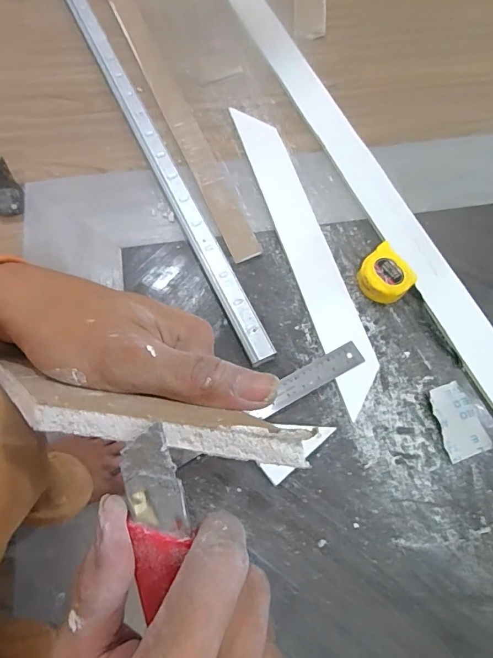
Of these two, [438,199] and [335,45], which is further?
[335,45]

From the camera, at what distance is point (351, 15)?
959mm

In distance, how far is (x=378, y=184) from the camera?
0.769 metres

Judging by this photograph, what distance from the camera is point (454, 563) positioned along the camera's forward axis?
551mm

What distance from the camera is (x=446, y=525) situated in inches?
22.36

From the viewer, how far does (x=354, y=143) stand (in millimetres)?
809

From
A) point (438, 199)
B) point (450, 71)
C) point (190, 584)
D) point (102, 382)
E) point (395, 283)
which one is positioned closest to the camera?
point (190, 584)

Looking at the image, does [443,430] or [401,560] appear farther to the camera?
[443,430]

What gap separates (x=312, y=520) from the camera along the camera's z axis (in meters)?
0.564

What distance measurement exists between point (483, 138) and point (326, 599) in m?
0.840

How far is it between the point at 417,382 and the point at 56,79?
881 millimetres

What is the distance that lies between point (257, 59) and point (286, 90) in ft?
0.318

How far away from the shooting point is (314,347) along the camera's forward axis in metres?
0.653

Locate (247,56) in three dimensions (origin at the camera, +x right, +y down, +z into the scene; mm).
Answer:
(2, -560, 881)

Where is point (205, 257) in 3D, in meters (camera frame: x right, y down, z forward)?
(-0.066, -0.115, 0.689)

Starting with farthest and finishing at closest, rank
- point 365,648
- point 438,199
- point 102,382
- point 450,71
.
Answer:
point 450,71 → point 438,199 → point 365,648 → point 102,382

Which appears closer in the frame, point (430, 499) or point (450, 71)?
point (430, 499)

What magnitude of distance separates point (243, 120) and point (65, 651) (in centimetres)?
84.4

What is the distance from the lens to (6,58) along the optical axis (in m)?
0.886

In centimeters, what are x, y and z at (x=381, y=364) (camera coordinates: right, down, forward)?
(20.4, 5.3, 64.9)

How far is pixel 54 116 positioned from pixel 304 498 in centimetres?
80.8

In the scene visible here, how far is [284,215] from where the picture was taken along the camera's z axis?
74.9 cm

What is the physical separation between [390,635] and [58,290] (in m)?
0.571
